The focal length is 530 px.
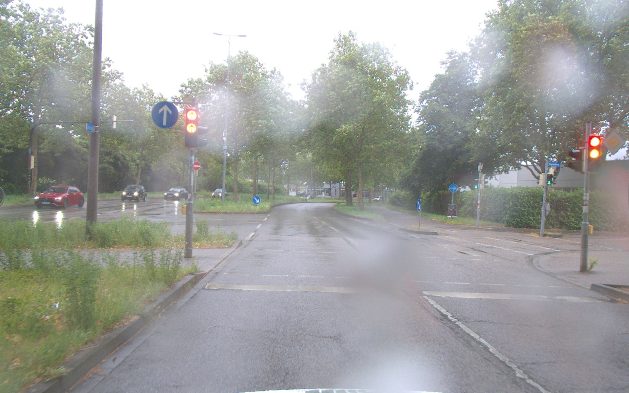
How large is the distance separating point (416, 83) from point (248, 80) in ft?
49.9

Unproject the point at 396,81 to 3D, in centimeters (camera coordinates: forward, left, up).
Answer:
(4458, -647, 898)

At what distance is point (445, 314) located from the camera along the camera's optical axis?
23.7ft

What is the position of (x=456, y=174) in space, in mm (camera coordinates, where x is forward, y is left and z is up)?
(49269, -12759, 1682)

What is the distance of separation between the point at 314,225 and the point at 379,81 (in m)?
20.9

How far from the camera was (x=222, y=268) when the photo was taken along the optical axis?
10.5 meters

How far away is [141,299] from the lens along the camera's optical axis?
6.38m

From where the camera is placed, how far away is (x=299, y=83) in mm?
43285

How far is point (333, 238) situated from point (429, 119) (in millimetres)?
31064

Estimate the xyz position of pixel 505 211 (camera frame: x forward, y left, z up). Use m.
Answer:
(35.10, -12.30, -1.15)

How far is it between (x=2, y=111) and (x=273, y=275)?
33.7m

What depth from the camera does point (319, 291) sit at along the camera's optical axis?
8.42 meters

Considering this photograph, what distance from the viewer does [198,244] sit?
14.0 meters

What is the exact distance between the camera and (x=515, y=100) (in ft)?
118

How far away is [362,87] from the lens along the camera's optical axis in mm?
48716

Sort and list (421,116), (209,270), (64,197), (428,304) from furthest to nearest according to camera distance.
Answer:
(421,116), (64,197), (209,270), (428,304)

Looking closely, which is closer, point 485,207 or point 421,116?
point 485,207

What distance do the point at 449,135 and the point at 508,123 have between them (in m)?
12.2

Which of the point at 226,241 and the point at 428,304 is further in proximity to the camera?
the point at 226,241

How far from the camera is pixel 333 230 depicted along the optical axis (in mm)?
23009

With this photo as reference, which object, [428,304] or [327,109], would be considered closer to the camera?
[428,304]

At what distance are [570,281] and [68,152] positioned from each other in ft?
177

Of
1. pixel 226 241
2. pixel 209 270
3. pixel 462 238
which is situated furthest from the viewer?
pixel 462 238
